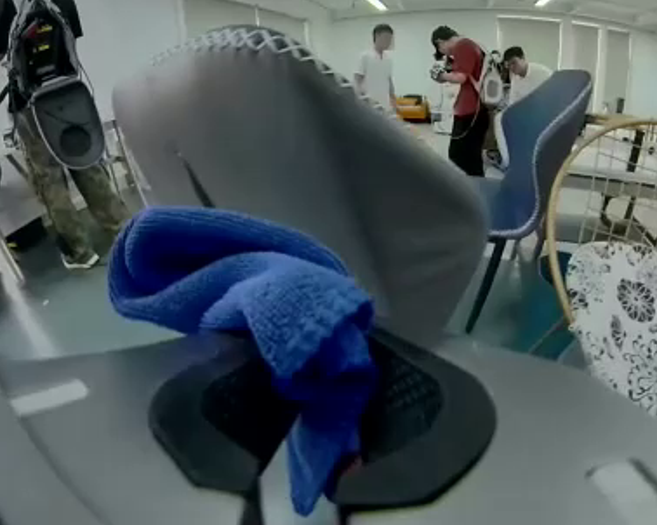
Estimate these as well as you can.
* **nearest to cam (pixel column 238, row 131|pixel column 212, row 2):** Pixel column 238, row 131
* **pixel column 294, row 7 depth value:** 3.53 m
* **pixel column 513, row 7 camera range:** 2.95 m
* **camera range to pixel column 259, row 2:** 2.86 m
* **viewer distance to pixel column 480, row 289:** 0.73 m
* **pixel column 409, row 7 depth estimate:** 3.58 m
